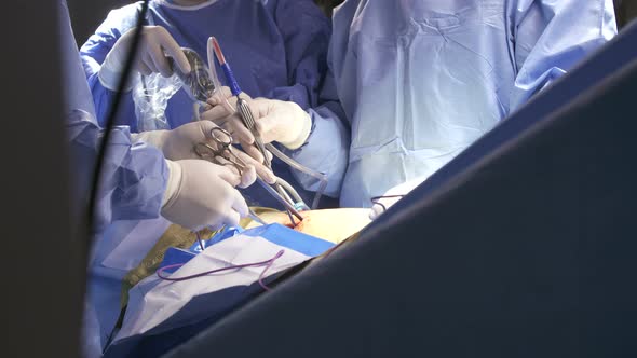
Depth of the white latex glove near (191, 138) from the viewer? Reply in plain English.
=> Relative to the camera, the white latex glove near (191, 138) sits at a depth of 1.47 m.
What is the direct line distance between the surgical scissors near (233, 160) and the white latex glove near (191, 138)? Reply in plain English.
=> As the crow flies, the surgical scissors near (233, 160) to the white latex glove near (191, 138) is 0.08 m.
